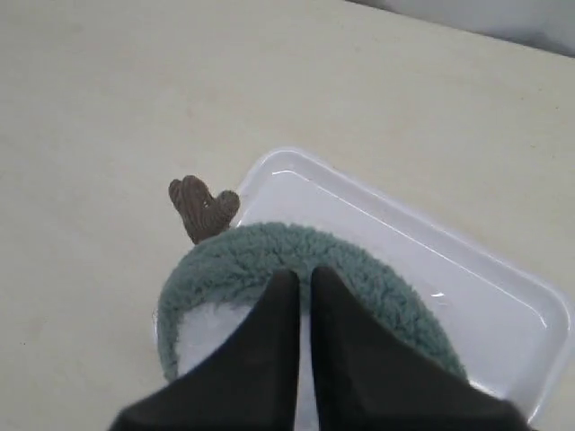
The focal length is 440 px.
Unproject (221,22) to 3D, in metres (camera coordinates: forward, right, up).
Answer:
(0.441, -0.065, 0.174)

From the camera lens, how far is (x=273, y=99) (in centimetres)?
40.1

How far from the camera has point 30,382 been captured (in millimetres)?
362

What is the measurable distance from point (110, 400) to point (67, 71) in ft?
1.055

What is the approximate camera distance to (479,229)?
329 mm

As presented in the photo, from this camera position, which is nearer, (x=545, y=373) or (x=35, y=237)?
(x=545, y=373)

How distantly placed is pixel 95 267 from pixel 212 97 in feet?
0.601

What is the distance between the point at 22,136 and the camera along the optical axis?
445mm

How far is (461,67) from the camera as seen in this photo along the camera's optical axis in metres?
0.374

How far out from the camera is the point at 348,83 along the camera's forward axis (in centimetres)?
39.1

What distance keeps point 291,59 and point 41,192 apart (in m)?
0.264

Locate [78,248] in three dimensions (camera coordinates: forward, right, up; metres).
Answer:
(0.392, -0.183, -0.044)

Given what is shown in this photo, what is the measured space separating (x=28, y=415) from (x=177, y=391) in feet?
1.236

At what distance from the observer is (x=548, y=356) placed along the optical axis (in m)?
0.294

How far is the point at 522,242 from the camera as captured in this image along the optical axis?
0.320 meters

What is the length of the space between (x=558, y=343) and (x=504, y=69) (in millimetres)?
213

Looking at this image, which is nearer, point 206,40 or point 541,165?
point 541,165

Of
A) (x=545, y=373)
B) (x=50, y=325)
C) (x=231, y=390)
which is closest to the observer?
(x=231, y=390)

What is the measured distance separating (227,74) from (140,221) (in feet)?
0.518

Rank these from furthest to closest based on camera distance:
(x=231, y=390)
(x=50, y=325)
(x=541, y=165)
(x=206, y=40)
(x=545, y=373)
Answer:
1. (x=206, y=40)
2. (x=50, y=325)
3. (x=541, y=165)
4. (x=545, y=373)
5. (x=231, y=390)

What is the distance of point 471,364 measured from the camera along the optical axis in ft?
0.988

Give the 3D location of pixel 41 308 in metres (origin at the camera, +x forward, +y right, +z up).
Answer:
(0.381, -0.208, -0.094)

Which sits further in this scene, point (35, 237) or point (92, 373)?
point (35, 237)
